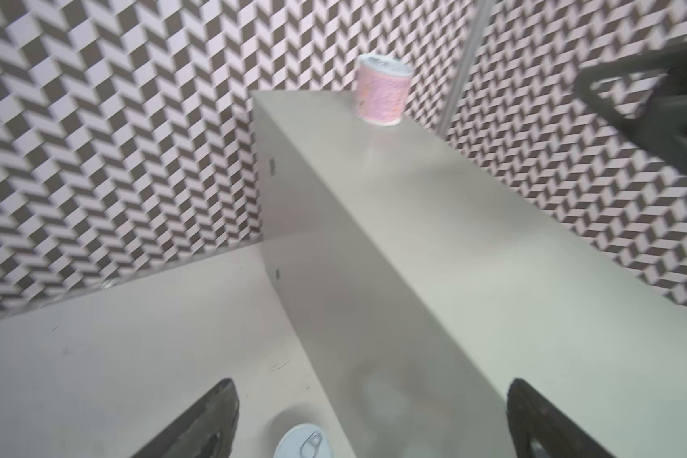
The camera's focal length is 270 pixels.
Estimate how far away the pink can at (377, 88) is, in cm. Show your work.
Physical span ≈ 6.9 cm
Endpoints: (357, 86), (408, 93)
Apparent span = √((408 − 357)² + (93 − 86)²) = 51 px
Distance from the camera = focal length × physical span ÷ apparent span = 270 × 6.9 ÷ 51 = 36.5 cm
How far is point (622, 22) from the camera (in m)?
0.506
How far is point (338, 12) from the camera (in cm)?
48.7
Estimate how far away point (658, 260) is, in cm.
56.0
